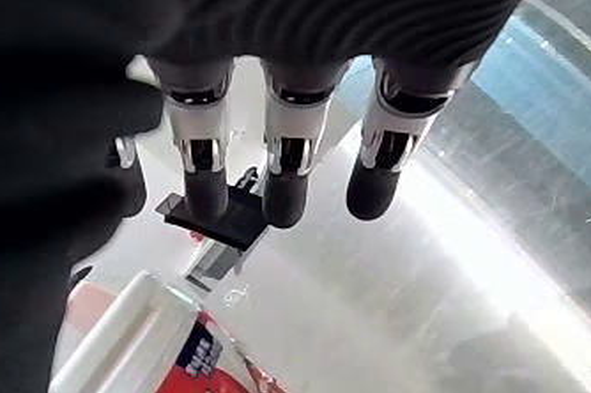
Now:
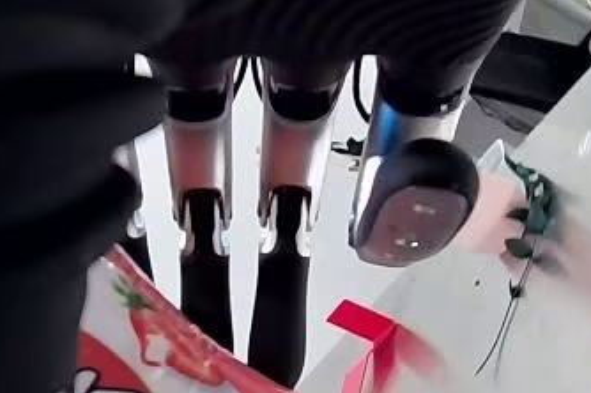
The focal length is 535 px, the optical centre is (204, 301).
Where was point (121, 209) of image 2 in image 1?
on the gripper
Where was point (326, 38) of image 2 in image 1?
on the gripper
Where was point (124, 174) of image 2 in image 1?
on the gripper
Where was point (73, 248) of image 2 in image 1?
on the gripper
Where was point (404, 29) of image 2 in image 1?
on the gripper
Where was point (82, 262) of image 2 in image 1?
on the gripper
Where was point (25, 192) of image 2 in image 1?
on the gripper
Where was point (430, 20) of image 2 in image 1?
on the gripper
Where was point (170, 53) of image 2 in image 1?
on the gripper
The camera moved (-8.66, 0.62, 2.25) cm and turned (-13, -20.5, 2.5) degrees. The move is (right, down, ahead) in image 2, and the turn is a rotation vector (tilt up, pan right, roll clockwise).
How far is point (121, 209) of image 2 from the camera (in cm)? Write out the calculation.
Match in image 1: it moves with the camera, so can't triangulate
Depth ≈ 6.5 cm
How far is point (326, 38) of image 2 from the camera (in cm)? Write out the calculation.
Match in image 1: it moves with the camera, so can't triangulate
Depth ≈ 7.9 cm
